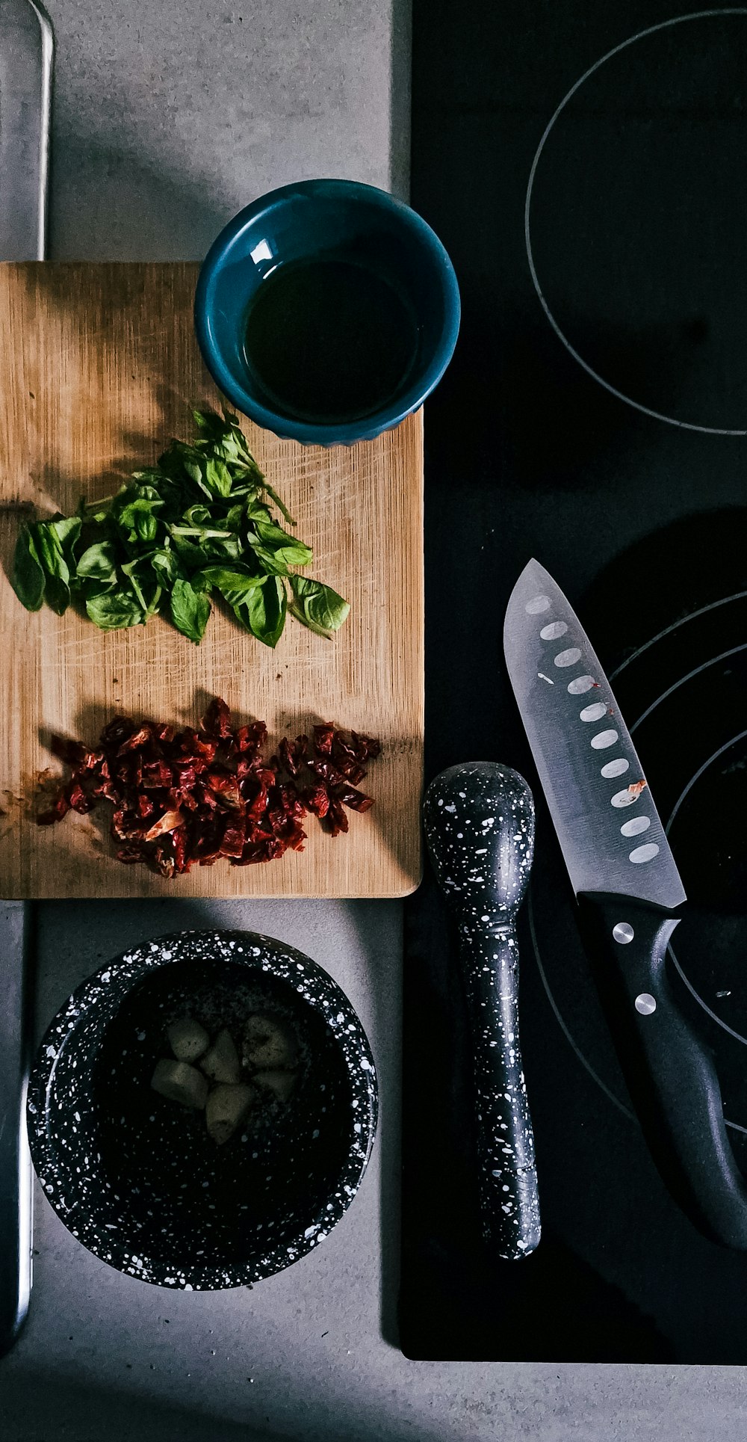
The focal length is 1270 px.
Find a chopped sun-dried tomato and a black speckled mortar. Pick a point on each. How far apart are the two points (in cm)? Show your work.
Chopped sun-dried tomato: at (209, 789), depth ≈ 45.0 cm
Black speckled mortar: at (169, 1148), depth ≈ 46.3 cm
Difference in the image plane ≈ 13.3 cm
Depth difference = 46.3 - 45.0 = 1.3 cm
Total distance = sqrt(difference in the image plane^2 + depth difference^2) = sqrt(13.3^2 + 1.3^2) = 13.4 cm
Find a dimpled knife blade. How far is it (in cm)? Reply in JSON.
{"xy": [584, 749], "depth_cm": 46.4}
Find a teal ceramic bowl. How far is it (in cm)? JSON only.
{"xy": [376, 270], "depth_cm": 44.4}
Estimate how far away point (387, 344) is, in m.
0.440
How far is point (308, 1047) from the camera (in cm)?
46.6
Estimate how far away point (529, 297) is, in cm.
48.5
